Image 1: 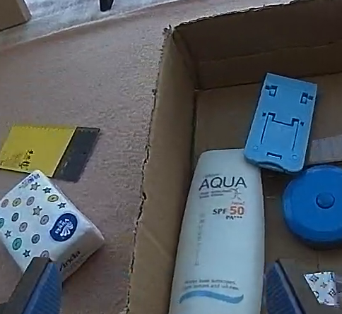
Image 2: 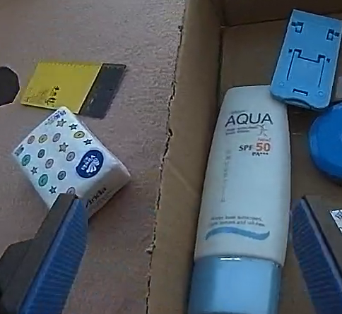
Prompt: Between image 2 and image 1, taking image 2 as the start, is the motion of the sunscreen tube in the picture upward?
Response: no

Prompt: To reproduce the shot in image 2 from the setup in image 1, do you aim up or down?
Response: down

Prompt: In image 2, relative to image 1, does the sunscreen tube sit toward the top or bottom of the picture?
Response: top

